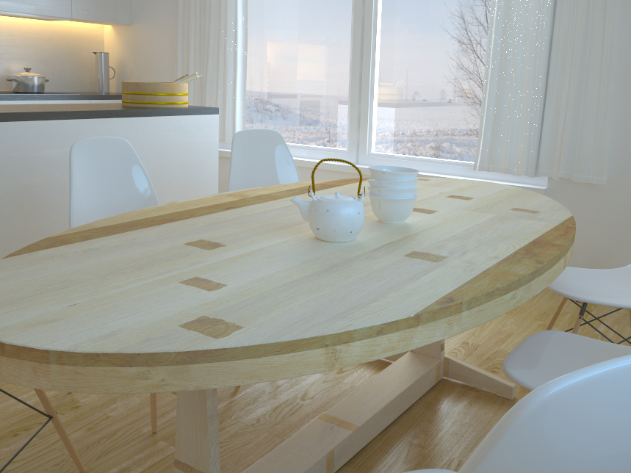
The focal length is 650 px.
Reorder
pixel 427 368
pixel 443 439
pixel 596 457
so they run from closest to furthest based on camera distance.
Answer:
1. pixel 596 457
2. pixel 443 439
3. pixel 427 368

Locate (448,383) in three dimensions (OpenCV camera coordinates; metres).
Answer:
(0.51, 0.56, 2.55)

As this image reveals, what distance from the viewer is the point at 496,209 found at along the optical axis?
2170 millimetres

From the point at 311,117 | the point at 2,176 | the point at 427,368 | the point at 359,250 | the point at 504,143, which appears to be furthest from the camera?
the point at 311,117

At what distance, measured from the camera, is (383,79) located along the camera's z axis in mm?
4423

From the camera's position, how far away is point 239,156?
2931 millimetres

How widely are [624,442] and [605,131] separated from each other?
3271 mm

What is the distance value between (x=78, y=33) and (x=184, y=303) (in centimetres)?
517

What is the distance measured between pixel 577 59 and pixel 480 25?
71 centimetres

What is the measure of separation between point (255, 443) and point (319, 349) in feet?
3.74

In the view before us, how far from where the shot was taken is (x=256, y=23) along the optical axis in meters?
4.96

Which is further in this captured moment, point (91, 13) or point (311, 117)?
point (91, 13)

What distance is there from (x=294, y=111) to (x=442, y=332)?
3.86 meters

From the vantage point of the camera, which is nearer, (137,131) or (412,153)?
(137,131)

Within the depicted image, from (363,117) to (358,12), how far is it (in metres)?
0.72

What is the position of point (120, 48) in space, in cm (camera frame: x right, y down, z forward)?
(-175, -168, 575)

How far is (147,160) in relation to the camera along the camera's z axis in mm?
3468

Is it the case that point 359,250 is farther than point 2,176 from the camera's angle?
No

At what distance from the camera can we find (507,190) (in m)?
2.56

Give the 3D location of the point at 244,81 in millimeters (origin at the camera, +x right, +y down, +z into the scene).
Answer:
(-552, -1202, 4968)

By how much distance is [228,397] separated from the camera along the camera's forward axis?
2.39 meters

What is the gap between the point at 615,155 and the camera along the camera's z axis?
141 inches

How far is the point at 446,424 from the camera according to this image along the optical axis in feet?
7.39
